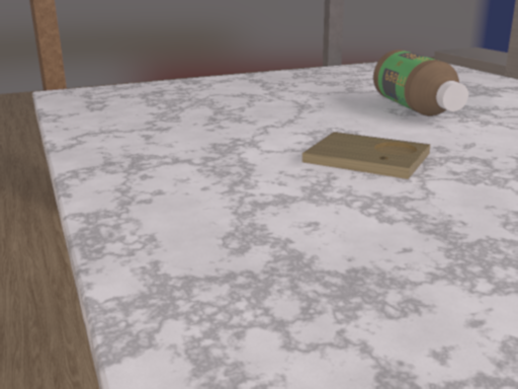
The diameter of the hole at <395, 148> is 4 cm.
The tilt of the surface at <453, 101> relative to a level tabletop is 90 deg.
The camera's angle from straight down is 68 deg.
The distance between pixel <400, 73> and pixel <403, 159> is 21 cm.
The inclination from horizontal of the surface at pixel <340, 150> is 0 deg.
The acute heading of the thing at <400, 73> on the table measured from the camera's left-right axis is 75 deg.
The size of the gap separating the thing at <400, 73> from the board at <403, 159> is 10 cm.
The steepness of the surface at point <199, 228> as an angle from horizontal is 0 deg.
